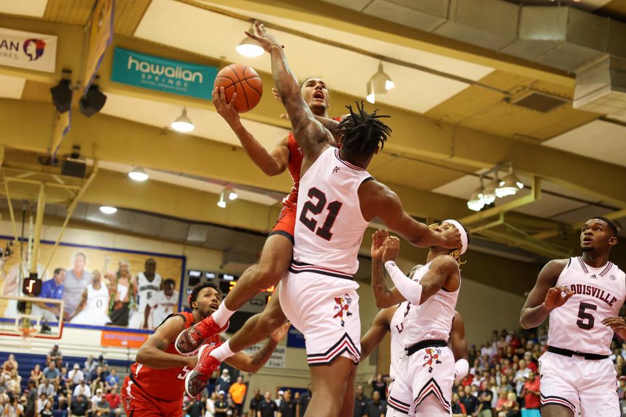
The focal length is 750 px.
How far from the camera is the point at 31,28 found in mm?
14555

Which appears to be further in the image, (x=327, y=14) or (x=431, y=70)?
(x=431, y=70)

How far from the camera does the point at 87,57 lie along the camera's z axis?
14836 mm

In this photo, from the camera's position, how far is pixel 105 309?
1116 inches

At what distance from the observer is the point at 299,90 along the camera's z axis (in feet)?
16.6

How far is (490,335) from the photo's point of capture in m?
29.4

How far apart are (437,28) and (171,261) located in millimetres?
20700

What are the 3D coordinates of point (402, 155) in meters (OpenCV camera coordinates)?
(2.27, -1.34, 19.00)

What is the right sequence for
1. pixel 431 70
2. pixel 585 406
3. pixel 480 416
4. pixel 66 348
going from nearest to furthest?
pixel 585 406
pixel 431 70
pixel 480 416
pixel 66 348

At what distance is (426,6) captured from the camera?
1093cm

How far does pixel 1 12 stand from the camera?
46.5 ft

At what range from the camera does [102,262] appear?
2878 centimetres

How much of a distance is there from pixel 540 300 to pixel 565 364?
0.61 metres

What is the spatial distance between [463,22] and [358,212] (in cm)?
716

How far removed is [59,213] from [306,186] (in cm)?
2471

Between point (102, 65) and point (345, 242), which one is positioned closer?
point (345, 242)

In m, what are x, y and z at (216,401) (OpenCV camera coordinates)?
(-3.06, 6.13, 23.91)

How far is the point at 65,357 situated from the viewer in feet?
90.3

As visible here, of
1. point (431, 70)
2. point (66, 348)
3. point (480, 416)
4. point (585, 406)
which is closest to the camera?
point (585, 406)

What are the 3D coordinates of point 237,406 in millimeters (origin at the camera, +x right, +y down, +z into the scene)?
(-2468, 6508, 24609)

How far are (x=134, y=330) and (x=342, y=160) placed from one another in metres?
25.2

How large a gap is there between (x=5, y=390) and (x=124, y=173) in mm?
7963

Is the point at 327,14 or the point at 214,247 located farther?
the point at 214,247
